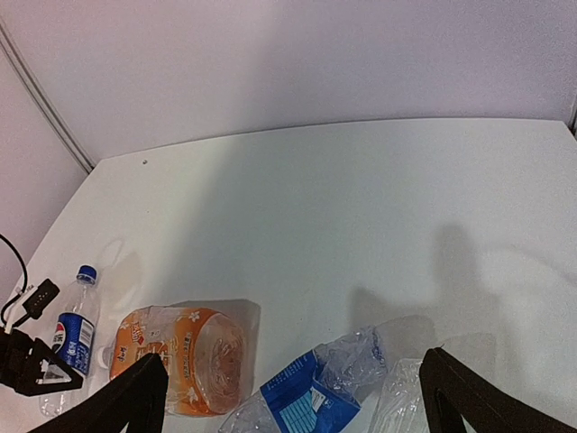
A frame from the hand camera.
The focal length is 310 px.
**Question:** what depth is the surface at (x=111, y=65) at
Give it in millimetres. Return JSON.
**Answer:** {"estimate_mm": 513}

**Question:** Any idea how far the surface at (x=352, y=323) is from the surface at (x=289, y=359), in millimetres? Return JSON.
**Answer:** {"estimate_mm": 72}

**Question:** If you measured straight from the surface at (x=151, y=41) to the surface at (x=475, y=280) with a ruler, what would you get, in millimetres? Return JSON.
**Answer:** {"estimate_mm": 620}

